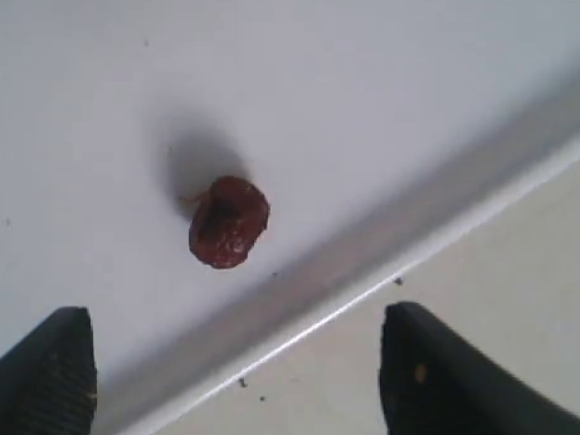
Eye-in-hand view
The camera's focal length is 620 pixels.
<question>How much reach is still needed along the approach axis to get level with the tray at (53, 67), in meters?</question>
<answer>Approximately 0.090 m.</answer>
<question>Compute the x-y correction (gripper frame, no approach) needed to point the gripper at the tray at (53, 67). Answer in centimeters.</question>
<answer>It's 5.5 cm left and 3.9 cm up.</answer>
